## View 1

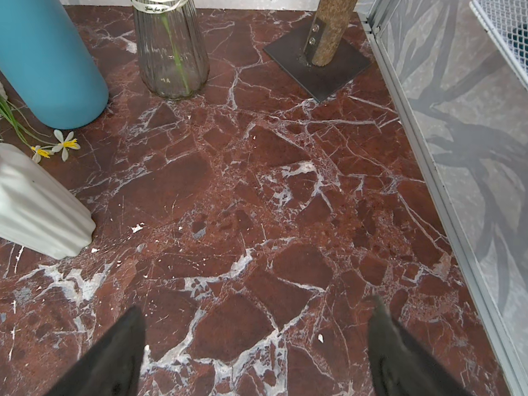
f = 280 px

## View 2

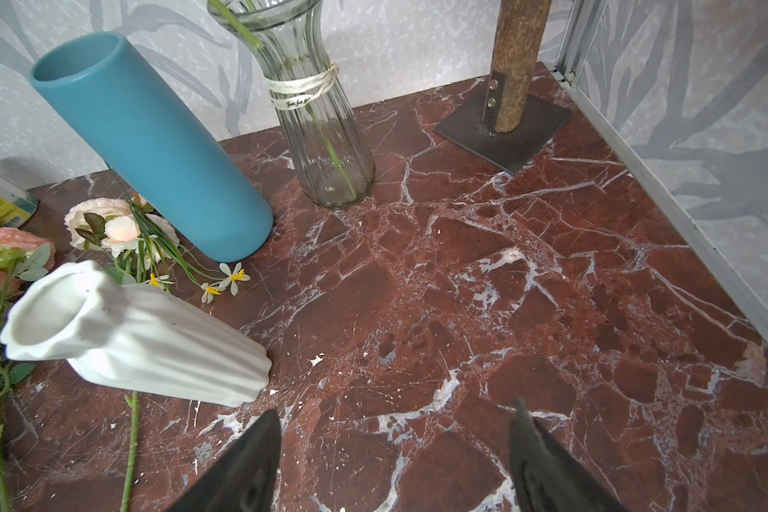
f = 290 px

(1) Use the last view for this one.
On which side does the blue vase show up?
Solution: left
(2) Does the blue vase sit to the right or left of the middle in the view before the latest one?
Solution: left
